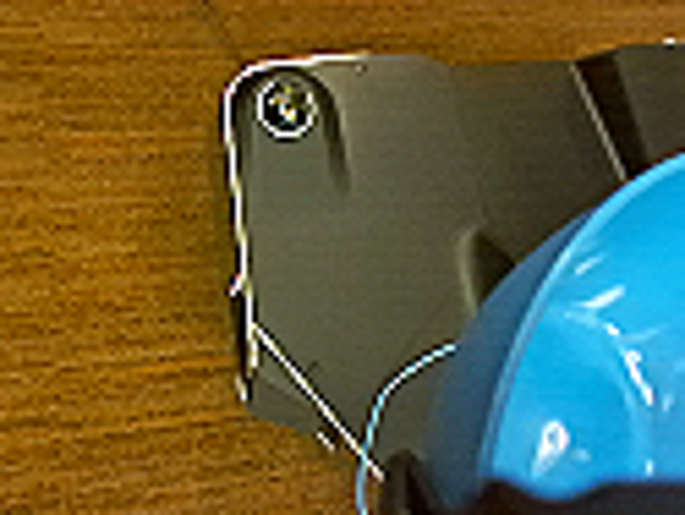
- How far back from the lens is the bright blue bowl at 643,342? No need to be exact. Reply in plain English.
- Roughly 17 centimeters.
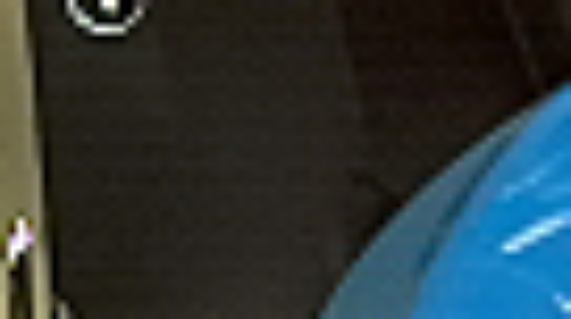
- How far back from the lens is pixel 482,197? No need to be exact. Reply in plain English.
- Roughly 14 centimeters.
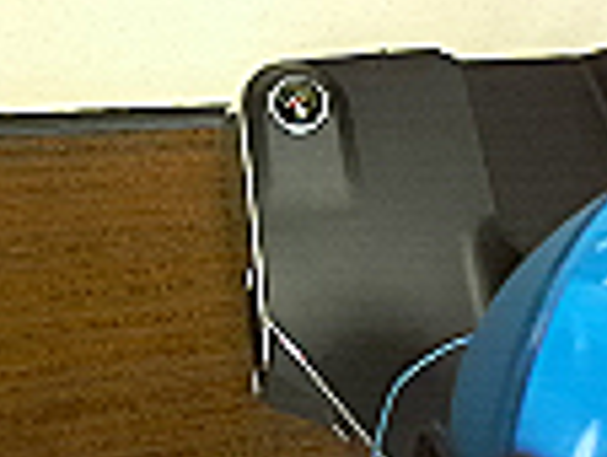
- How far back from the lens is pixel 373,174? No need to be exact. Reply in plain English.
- Roughly 45 centimeters.
